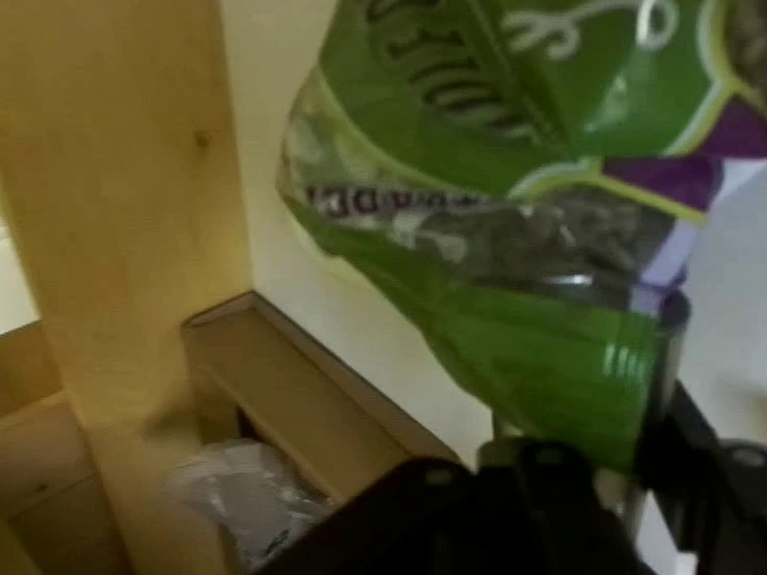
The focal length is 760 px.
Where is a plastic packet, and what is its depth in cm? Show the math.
Location: (238, 487)
Edge pixels: (218, 523), (283, 461)
Size in pixels = √((283 - 218)² + (523 - 461)²) = 90 px
True size ≈ 4.1 cm
Distance = focal length · true size / size in pixels = 760 · 4.1 / 90 = 34.6 cm
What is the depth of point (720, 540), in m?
0.122
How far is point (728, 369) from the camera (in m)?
0.201
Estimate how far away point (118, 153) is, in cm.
30.3
